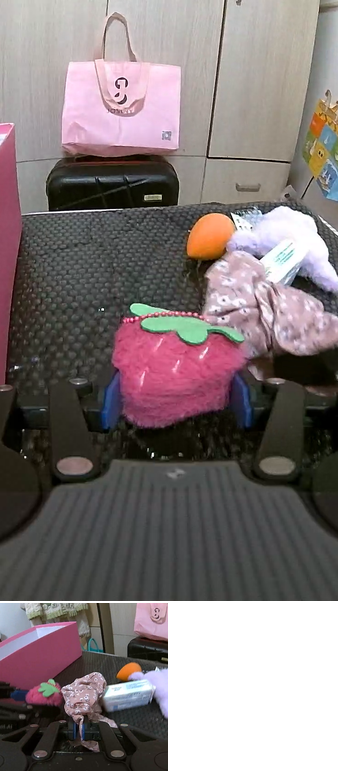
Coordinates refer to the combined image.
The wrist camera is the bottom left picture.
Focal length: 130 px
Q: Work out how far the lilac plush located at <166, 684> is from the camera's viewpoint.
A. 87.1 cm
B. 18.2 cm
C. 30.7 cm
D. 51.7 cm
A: B
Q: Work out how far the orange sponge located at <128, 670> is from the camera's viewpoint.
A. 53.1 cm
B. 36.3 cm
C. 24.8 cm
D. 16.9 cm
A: C
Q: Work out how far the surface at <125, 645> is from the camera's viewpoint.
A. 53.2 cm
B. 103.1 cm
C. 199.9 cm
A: B
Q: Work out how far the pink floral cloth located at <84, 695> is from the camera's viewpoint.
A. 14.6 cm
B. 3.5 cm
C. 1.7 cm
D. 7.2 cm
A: A
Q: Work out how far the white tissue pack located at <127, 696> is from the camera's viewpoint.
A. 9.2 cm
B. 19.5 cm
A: B
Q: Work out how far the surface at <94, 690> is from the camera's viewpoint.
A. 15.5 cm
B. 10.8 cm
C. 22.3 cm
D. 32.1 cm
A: A
